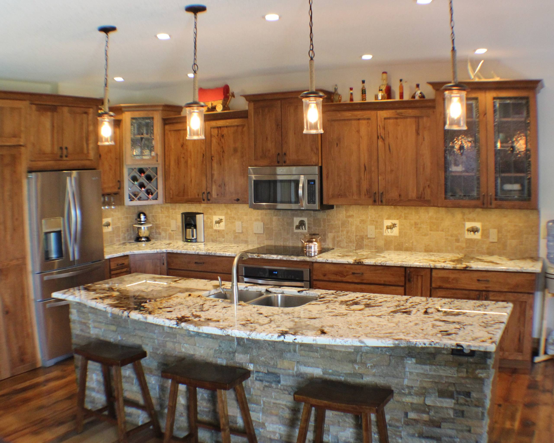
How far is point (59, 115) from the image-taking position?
189 inches

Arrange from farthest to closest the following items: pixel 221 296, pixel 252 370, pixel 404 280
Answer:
pixel 404 280 > pixel 221 296 > pixel 252 370

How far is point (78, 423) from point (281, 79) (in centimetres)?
374

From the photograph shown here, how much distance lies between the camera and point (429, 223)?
4.86 m

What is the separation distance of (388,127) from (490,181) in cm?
102

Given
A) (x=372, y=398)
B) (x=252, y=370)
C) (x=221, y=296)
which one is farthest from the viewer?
(x=221, y=296)

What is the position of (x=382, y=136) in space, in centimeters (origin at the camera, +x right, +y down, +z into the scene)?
(98, -79, 467)

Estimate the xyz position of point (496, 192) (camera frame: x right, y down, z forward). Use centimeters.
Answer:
(189, -25, 433)

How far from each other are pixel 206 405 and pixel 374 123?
295 cm

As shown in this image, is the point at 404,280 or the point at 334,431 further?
the point at 404,280

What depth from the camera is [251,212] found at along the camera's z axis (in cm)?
568

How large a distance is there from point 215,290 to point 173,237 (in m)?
3.02

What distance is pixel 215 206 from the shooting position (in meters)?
5.89

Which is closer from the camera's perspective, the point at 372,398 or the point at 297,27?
the point at 372,398

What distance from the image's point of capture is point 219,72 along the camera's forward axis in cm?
506

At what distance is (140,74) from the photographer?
5.09 metres

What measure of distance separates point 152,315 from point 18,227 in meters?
2.36

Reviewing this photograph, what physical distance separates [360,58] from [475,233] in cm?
193

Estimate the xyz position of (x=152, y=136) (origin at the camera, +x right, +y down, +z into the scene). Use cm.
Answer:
(-141, -97, 573)

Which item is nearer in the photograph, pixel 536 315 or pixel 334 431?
pixel 334 431

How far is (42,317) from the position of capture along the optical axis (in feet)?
15.0

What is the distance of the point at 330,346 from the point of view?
2.56 meters

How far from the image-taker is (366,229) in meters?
5.11
